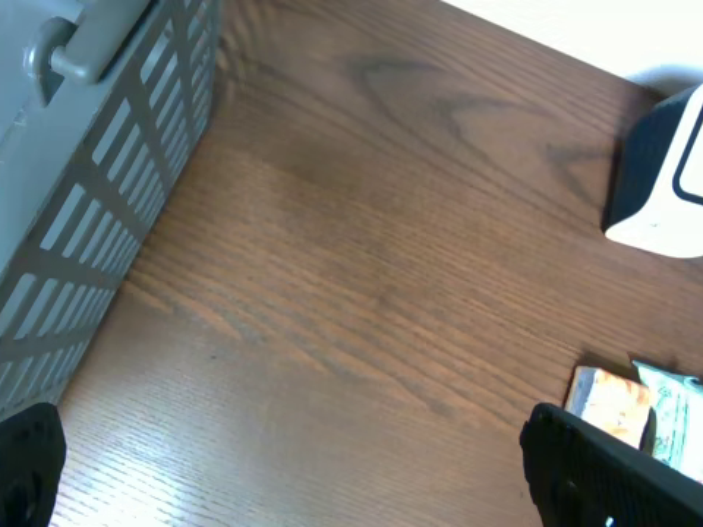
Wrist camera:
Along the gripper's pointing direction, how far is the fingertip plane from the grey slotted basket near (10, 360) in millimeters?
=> 83 millimetres forward.
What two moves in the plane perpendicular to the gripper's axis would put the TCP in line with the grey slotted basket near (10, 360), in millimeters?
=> The gripper should go 112 millimetres left and 47 millimetres down.
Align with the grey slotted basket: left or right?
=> Left, no doubt.
